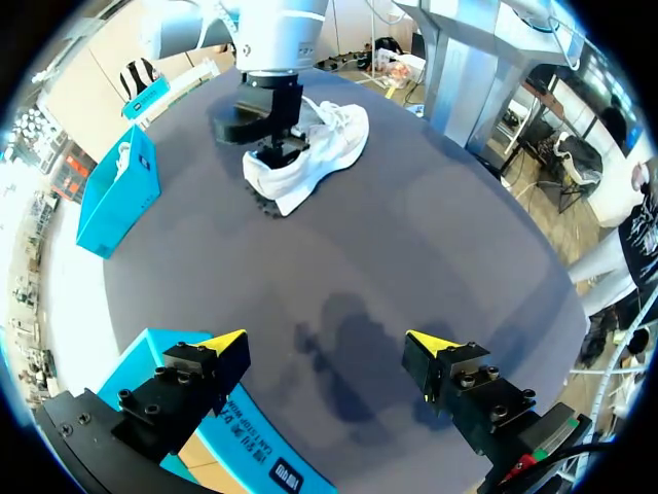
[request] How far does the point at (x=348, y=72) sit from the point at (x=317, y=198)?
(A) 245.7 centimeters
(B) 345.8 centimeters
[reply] (A)
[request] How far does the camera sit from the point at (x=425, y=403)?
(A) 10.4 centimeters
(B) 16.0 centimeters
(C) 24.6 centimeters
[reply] (C)
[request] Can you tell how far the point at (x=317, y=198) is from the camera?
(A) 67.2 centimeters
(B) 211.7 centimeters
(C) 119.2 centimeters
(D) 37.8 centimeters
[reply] (D)
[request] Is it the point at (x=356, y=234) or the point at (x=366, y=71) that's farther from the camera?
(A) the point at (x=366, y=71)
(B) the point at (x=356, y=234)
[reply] (A)
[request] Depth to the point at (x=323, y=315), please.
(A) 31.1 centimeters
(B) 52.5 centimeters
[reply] (A)
